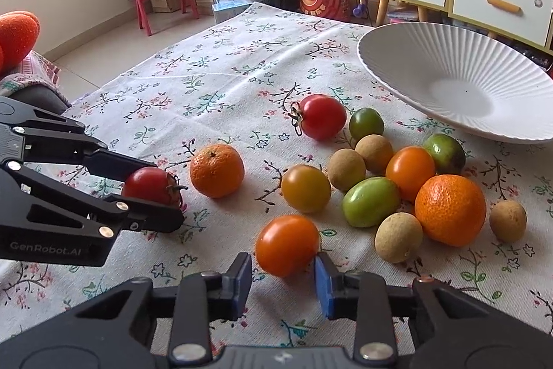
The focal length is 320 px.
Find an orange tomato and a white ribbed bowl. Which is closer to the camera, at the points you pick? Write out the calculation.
Orange tomato: at (287, 244), depth: about 14.9 cm
White ribbed bowl: at (476, 58), depth: about 27.8 cm
Comparison: 14.9 < 27.8
Closer: orange tomato
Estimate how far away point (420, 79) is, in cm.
27.2
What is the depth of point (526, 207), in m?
0.17
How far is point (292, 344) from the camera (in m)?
0.14
